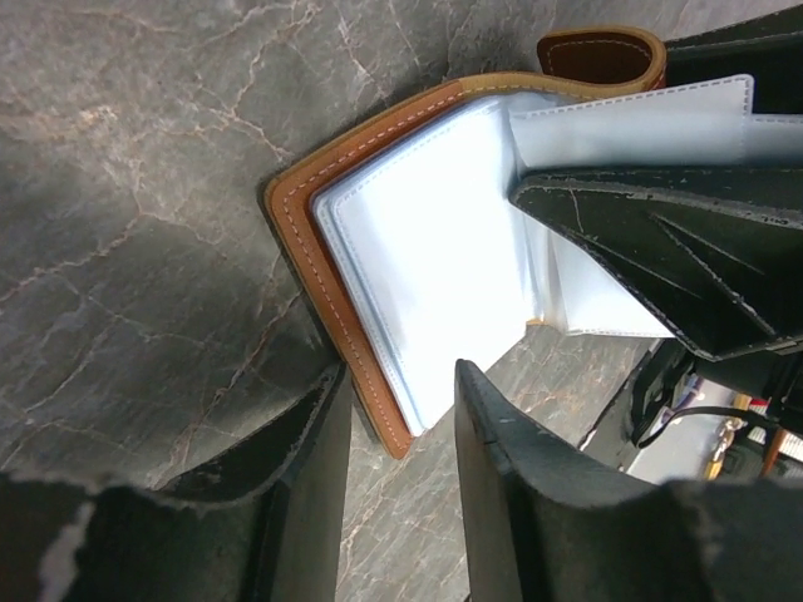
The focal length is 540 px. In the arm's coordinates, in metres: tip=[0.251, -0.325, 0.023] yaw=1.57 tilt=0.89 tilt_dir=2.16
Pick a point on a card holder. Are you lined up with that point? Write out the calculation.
Card holder: pixel (457, 270)
Going straight down, the gripper lands at: (393, 365)
Error right in the picture: about 0.024 m
Error up in the picture: about 0.022 m
Picture right, in the arm's axes = (cos(yaw), sin(yaw)) = (cos(1.57), sin(1.57)) = (0.001, 1.000)
Picture up, in the arm's axes = (-sin(yaw), cos(yaw)) = (-1.000, 0.001)
Move = error right * picture right + error up * picture up = 0.024 * (0.001, 1.000) + 0.022 * (-1.000, 0.001) = (-0.022, 0.024) m
New position = tip + move = (0.251, -0.325) + (-0.022, 0.024) = (0.229, -0.301) m
Length of the move = sqrt((-0.022)^2 + 0.024^2) = 0.033 m
Lined up (within 0.02 m)? 0.033 >= 0.02, so no
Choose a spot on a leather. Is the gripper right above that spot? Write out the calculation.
Leather: pixel (291, 191)
Going straight down, the gripper lands at: (393, 365)
Error right in the picture: about -0.025 m
Error up in the picture: about 0.053 m
Picture right, in the arm's axes = (cos(yaw), sin(yaw)) = (cos(1.57), sin(1.57)) = (0.001, 1.000)
Picture up, in the arm's axes = (-sin(yaw), cos(yaw)) = (-1.000, 0.001)
Move = error right * picture right + error up * picture up = -0.025 * (0.001, 1.000) + 0.053 * (-1.000, 0.001) = (-0.053, -0.025) m
New position = tip + move = (0.251, -0.325) + (-0.053, -0.025) = (0.198, -0.350) m
Length of the move = sqrt((-0.053)^2 + (-0.025)^2) = 0.059 m
Lined up (within 0.02 m)? 0.059 >= 0.02, so no
